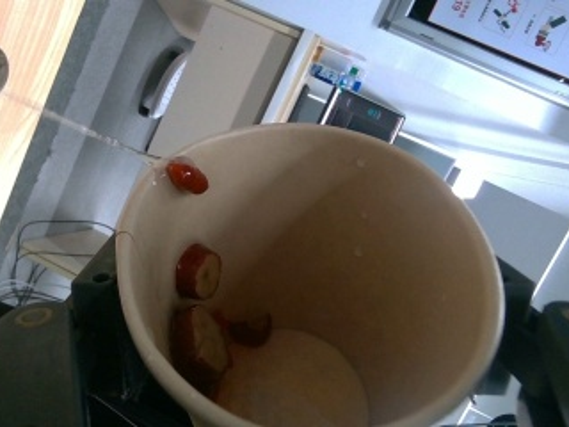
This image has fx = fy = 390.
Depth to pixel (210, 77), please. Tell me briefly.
I'd say 1.41 meters.

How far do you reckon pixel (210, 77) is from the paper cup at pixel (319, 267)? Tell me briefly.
Looks like 1.41 meters.

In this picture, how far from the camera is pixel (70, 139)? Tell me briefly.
The camera is 1.42 meters from pixel (70, 139).

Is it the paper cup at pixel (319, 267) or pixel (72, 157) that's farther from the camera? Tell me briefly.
Pixel (72, 157), I'd say.

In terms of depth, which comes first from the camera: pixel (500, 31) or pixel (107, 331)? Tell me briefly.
Going with pixel (107, 331).

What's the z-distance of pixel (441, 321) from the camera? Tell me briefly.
It's about 0.09 meters away.

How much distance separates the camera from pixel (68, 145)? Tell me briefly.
Looks like 1.43 meters.

